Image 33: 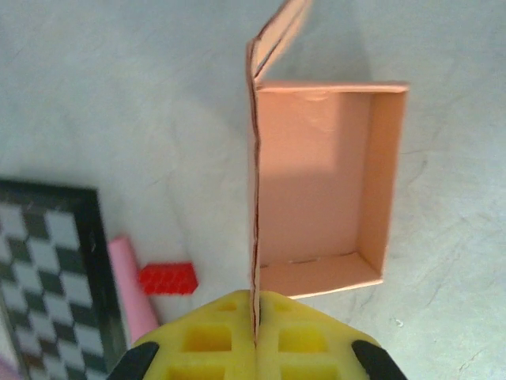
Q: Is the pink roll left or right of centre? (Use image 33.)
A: left
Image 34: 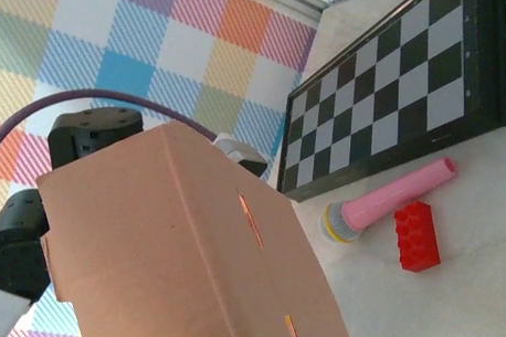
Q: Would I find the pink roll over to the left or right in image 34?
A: right
